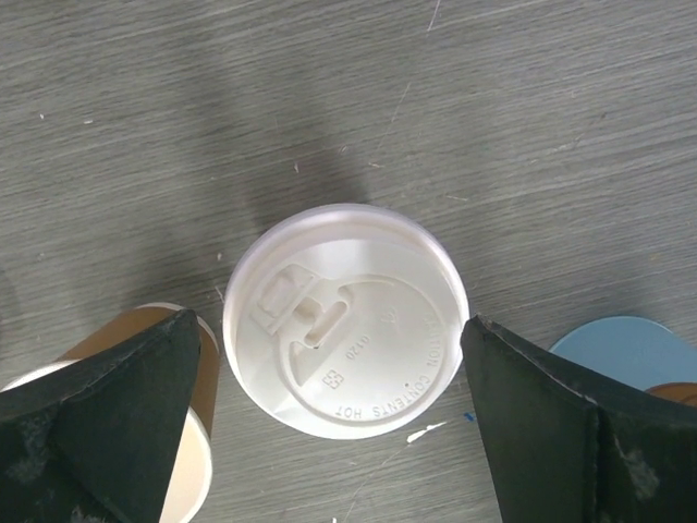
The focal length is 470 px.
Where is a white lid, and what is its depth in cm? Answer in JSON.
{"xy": [346, 313], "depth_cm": 16.0}
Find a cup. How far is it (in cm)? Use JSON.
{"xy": [193, 471], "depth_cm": 18.4}
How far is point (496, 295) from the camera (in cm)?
27.0
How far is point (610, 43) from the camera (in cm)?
23.2
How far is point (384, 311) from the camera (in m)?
0.16
